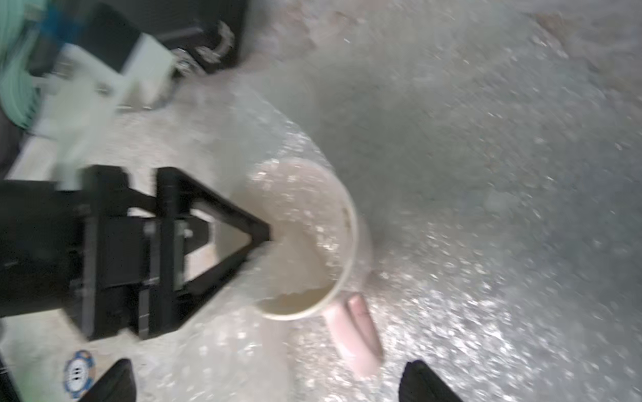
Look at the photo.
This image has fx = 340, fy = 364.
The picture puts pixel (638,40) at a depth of 0.266 m.
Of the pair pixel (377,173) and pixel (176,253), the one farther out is pixel (377,173).
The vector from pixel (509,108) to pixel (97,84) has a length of 0.273 m.
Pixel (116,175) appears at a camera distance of 0.130 m.
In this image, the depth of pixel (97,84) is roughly 0.153 m.
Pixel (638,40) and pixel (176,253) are 0.321 m apart.
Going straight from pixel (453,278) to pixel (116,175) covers 0.221 m.
